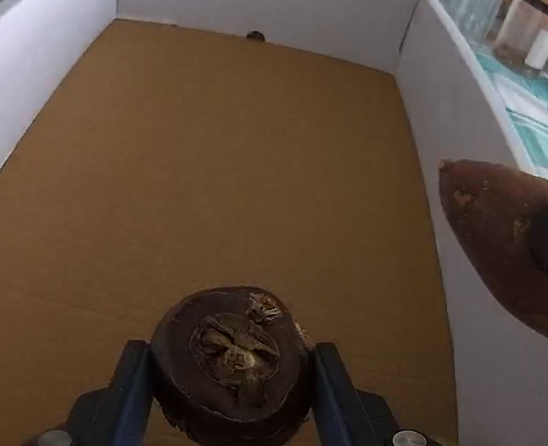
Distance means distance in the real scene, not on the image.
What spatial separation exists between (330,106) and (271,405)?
0.31 m

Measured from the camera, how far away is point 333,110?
0.36 m

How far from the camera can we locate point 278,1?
0.39 m

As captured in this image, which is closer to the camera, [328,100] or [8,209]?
[8,209]

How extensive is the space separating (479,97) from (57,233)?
0.26 metres

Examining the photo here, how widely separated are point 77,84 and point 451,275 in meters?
0.30

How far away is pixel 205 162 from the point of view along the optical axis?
0.29m

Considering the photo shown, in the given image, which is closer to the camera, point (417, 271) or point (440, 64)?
point (417, 271)

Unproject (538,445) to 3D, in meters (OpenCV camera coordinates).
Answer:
(0.110, 0.088, 0.147)

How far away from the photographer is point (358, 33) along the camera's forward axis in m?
0.41

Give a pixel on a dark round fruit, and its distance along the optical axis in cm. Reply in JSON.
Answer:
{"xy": [230, 384], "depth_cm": 9.6}

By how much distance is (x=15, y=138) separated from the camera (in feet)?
0.86

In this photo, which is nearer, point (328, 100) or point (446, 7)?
point (328, 100)

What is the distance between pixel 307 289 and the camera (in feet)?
0.82

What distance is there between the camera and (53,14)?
0.27 m

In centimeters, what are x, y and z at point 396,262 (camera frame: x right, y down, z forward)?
(7.6, 2.4, 27.7)

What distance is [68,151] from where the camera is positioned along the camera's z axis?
0.893 feet

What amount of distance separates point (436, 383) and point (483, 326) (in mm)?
40
